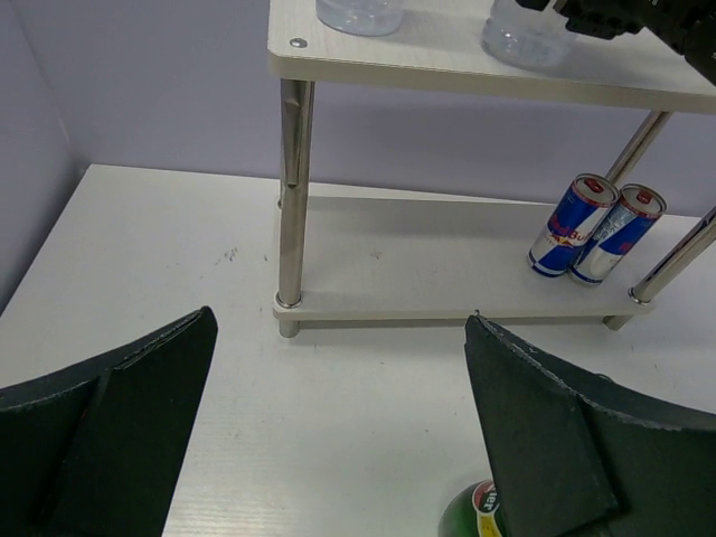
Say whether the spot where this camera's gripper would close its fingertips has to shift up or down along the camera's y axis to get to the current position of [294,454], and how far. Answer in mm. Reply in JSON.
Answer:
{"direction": "down", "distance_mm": 173}

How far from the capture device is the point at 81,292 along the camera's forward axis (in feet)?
1.785

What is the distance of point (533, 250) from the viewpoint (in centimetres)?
57.6

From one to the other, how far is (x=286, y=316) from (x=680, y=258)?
0.468 m

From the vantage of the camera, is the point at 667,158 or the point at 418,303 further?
the point at 667,158

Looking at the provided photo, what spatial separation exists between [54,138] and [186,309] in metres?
0.337

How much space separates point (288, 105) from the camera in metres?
0.312

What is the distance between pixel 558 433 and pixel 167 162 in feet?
2.437

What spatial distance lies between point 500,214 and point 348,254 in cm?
25.1

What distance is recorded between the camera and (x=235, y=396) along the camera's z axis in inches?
19.13

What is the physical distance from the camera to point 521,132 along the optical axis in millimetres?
674

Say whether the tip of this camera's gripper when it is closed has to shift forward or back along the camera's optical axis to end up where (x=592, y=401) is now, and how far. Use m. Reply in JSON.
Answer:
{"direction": "back", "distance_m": 0.073}

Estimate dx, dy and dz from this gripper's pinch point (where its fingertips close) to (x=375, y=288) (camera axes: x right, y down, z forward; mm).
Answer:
(29, 2, 379)

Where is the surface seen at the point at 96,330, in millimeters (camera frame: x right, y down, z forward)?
(-307, 70, 514)

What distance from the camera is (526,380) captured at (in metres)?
0.096

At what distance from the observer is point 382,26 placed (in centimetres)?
30.8

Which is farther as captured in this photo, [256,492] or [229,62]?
[229,62]

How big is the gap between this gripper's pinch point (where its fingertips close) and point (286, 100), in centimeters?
21.7

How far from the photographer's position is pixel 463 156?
0.704 meters

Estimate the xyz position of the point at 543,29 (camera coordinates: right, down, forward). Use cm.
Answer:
(12.6, -16.4, 29.3)

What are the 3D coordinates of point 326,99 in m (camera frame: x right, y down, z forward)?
(-0.043, -0.247, 0.626)

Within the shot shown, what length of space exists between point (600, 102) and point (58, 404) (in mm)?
371

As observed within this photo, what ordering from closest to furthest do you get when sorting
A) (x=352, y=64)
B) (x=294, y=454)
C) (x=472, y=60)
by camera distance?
(x=352, y=64) → (x=472, y=60) → (x=294, y=454)

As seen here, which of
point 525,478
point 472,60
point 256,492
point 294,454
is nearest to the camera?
point 525,478

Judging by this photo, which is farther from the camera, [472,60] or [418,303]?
[418,303]

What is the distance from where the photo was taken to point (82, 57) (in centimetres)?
57.7

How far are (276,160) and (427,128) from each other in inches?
9.64
